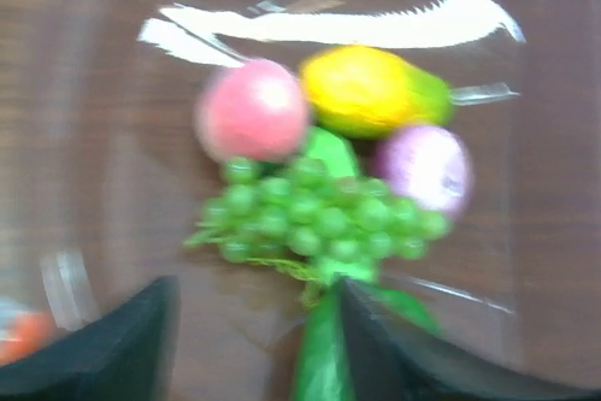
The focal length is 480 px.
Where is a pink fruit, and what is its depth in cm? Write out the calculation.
Pixel: (253, 110)
Opposite edges: (197, 109), (309, 111)
Size in pixels = √((309 - 197)² + (111 - 109)²) = 112 px
Real size ≈ 7.2 cm
Depth = focal length × real size / size in pixels = 480 × 7.2 / 112 = 30.9 cm
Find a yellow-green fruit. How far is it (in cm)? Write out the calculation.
Pixel: (365, 92)
Opposite edges: (367, 47), (385, 133)
Size in pixels = √((385 - 367)² + (133 - 47)²) = 88 px
Real size ≈ 6.0 cm
Depth = focal length × real size / size in pixels = 480 × 6.0 / 88 = 32.7 cm
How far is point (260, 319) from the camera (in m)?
0.33
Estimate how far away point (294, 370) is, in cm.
32.4
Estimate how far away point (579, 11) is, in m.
0.39
